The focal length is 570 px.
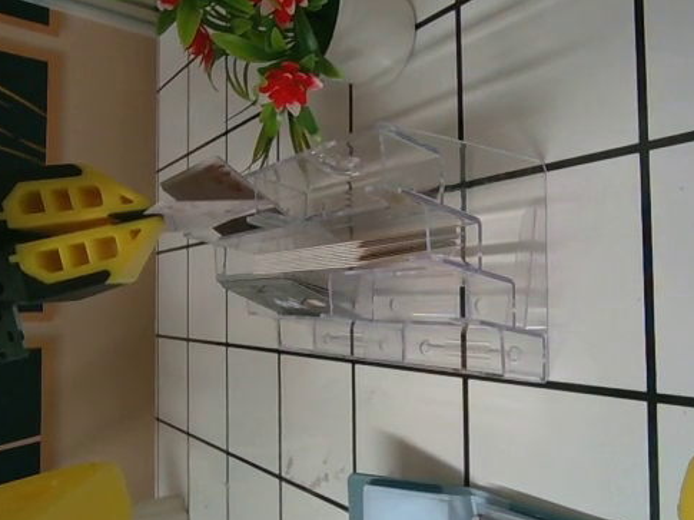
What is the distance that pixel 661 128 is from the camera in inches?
8.40

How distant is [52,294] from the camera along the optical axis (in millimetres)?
256

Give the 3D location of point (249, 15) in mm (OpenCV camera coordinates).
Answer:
(-44, -112, 267)

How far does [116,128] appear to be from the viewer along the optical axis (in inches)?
30.01

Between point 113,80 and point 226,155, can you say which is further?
point 113,80

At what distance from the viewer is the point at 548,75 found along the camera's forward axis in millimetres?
257

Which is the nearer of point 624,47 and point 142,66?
point 624,47

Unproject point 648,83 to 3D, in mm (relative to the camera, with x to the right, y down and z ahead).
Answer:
(121, -70, 219)

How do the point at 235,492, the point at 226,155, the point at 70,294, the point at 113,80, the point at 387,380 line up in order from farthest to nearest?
the point at 113,80 → the point at 226,155 → the point at 235,492 → the point at 387,380 → the point at 70,294

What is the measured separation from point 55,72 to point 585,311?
722 mm

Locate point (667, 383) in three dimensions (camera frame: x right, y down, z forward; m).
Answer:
(0.124, 0.048, 0.207)

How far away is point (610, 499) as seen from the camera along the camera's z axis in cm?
22.3

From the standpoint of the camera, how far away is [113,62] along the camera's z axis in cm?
76.8

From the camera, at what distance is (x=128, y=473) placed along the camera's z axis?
742 mm

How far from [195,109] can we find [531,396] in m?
0.490

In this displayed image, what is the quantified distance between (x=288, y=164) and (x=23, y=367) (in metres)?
0.580

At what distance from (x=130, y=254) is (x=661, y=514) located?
0.831 feet

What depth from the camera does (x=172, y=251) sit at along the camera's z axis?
2.186ft

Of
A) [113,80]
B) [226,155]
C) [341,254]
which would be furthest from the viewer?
[113,80]

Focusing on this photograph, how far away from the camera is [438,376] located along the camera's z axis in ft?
1.012

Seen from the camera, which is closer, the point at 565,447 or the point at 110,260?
the point at 565,447

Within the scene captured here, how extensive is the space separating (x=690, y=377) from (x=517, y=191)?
11.3 cm

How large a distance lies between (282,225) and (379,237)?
9.0 cm
